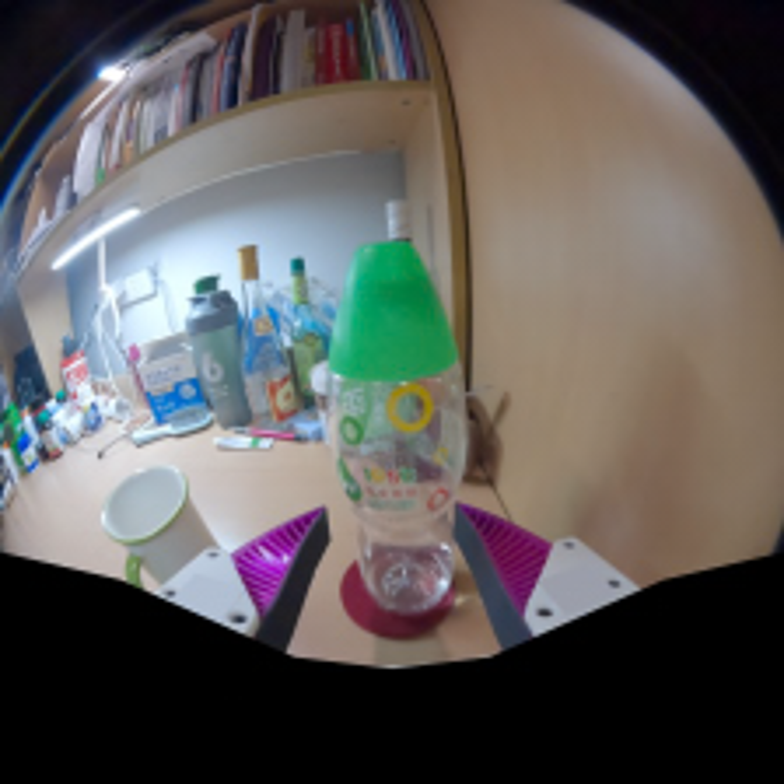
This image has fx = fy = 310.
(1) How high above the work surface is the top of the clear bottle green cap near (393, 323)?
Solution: approximately 24 centimetres
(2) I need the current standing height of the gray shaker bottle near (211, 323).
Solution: approximately 23 centimetres
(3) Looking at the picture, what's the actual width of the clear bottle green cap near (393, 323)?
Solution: approximately 4 centimetres
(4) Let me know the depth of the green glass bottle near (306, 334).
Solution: approximately 45 centimetres
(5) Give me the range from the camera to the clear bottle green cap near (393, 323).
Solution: approximately 11 centimetres
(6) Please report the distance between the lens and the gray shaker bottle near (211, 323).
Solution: approximately 38 centimetres
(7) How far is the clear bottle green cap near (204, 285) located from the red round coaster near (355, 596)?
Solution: approximately 52 centimetres
